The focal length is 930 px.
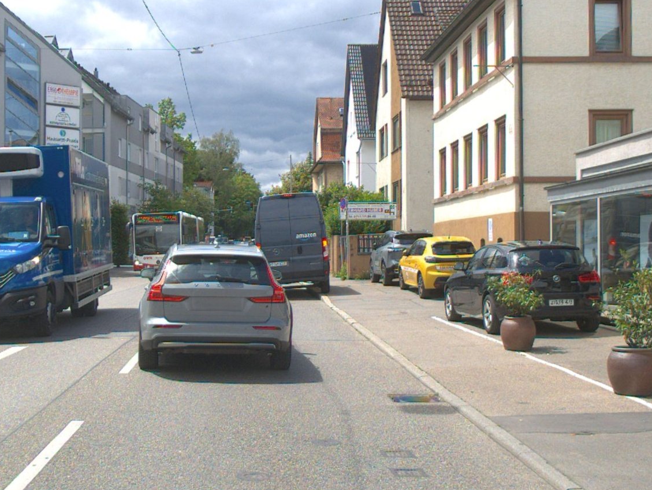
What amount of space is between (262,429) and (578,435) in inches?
99.2

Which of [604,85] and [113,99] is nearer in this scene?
[604,85]

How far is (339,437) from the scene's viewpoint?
25.0ft

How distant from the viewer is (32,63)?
46.9m

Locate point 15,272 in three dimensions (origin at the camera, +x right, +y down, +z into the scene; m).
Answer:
(-4.95, 0.42, 14.54)

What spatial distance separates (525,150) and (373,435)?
56.5 feet

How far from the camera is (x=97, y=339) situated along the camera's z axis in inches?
577

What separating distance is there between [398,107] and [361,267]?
10578 mm

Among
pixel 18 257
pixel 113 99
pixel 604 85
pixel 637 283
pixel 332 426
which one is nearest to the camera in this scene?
pixel 332 426

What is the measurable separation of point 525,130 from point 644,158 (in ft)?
24.7

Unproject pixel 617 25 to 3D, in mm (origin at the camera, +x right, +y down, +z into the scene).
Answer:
(7391, -5332, 24428)

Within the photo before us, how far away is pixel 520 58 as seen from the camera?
23.8m

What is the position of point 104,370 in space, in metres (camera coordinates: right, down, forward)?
(-2.65, 1.43, 11.00)

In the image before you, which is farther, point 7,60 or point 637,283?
point 7,60

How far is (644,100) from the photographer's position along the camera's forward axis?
79.4ft

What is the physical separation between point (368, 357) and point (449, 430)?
5.14 meters

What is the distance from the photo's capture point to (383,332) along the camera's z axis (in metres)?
16.0

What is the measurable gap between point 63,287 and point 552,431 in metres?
10.3

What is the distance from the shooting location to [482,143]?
2753 centimetres

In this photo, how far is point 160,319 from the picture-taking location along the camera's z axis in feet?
33.7

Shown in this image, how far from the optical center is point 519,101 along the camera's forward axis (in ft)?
78.4

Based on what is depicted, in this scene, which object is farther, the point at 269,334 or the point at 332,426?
the point at 269,334

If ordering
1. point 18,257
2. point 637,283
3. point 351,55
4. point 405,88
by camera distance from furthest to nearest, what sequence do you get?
point 351,55 > point 405,88 > point 18,257 > point 637,283
